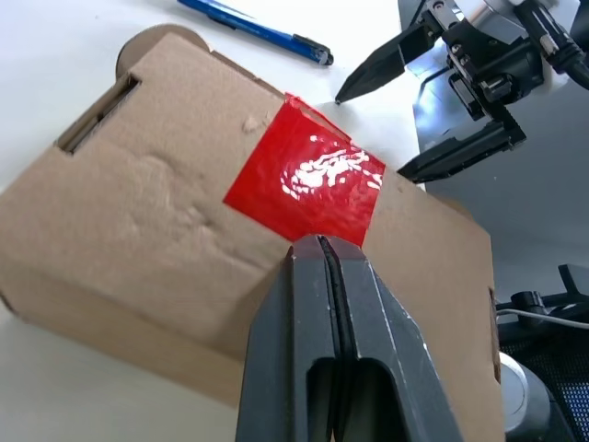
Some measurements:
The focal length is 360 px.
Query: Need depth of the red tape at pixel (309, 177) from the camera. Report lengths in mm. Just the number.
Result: 121
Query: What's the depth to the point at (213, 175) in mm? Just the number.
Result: 107
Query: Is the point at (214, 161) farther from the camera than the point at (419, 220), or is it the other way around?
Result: point at (419, 220)
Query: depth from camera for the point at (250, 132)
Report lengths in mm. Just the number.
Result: 119
